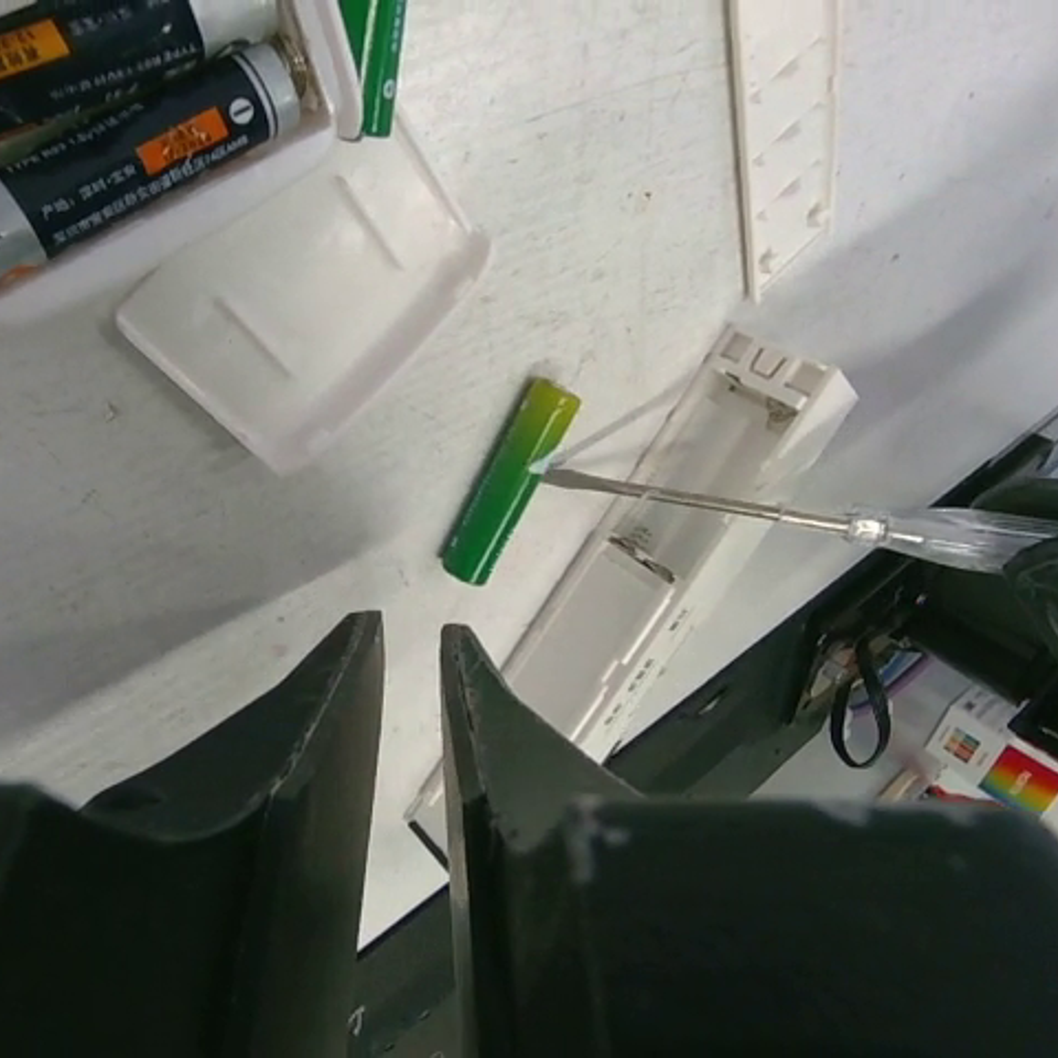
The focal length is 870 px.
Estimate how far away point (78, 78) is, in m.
0.083
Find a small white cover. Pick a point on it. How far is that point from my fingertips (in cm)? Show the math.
Where the fingertips would meet: pixel (409, 638), depth ≈ 14.9 cm
Small white cover: pixel (298, 285), depth ≈ 12.3 cm
Ahead = object depth − fingertip depth = 12.3 − 14.9 = -2.6 cm
Right of the fingertips ≈ -1.5 cm
Down from the fingertips ≈ -5.3 cm
Distance = √(ahead² + right² + down²) = √((-2.6)² + (-1.5)² + (-5.3)²) = 6.1 cm
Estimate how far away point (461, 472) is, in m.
0.170
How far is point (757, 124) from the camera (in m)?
0.169
